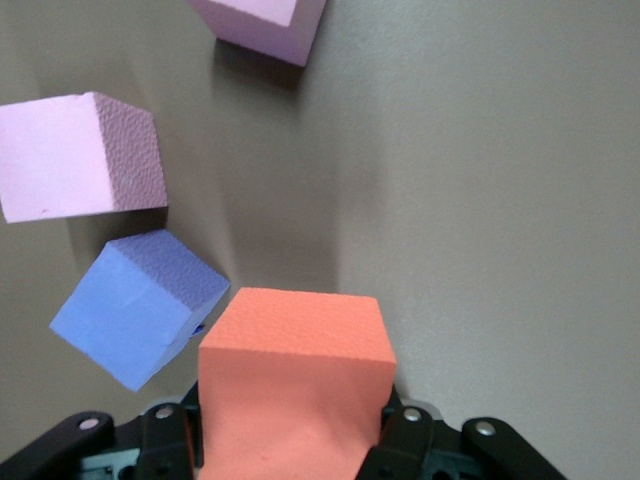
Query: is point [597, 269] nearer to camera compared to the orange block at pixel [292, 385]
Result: no
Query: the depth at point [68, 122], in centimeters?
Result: Close to 19.4 cm.
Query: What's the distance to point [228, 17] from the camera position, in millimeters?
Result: Approximately 195 mm.
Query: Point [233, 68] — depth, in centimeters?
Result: It's about 24.1 cm away.
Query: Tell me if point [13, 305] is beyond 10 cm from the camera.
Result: yes
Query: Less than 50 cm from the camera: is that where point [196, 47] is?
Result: yes
